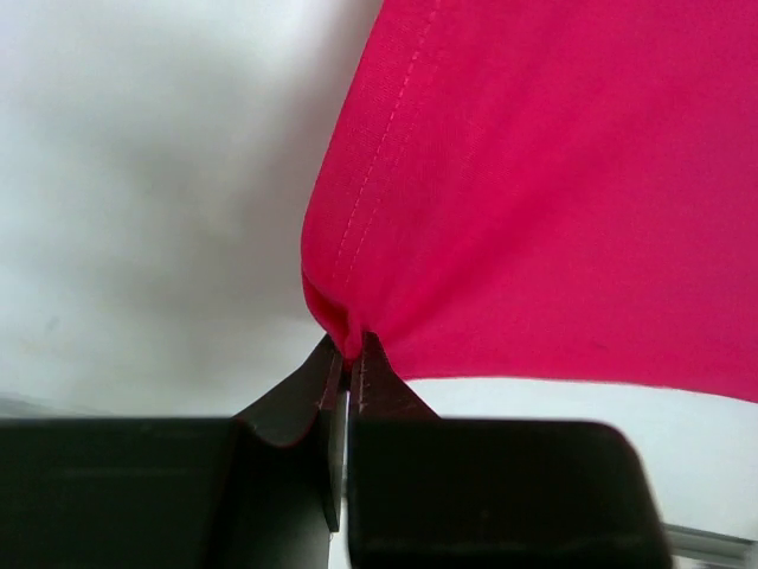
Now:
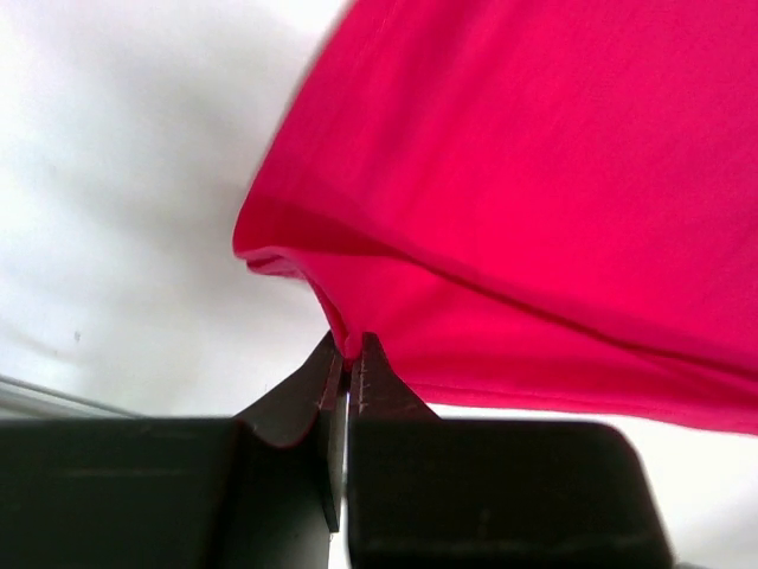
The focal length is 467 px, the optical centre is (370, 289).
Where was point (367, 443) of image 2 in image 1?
on the gripper
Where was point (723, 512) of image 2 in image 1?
out of view
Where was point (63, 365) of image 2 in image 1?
[39, 369]
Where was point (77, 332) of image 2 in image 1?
[51, 321]
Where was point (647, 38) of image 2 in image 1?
out of view
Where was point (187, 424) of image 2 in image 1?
on the gripper
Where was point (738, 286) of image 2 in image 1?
out of view
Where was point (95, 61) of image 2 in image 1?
out of view
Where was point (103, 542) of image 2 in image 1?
on the gripper
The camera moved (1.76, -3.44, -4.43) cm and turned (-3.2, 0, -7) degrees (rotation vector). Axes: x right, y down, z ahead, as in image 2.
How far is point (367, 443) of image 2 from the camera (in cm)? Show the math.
Same point in image 1: it moves with the camera, so can't triangulate
Depth by eye ≈ 3.3 cm
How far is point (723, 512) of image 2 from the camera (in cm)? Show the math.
Same point in image 1: out of view, so can't triangulate
Depth by eye ≈ 43.9 cm
